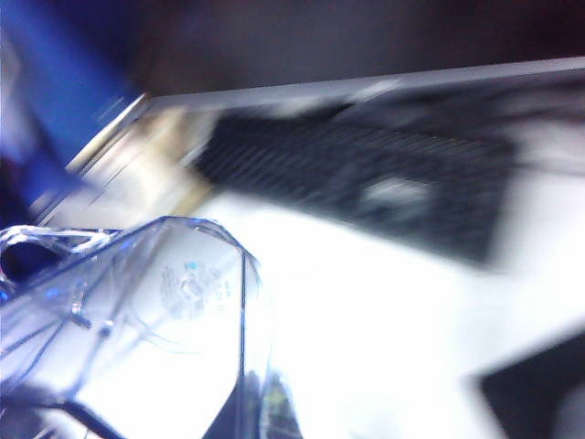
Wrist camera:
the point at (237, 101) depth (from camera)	44 centimetres
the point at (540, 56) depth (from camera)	28 centimetres
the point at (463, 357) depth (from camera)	36 centimetres
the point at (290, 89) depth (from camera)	40 centimetres
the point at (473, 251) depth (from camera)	35 centimetres
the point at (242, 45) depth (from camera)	36 centimetres
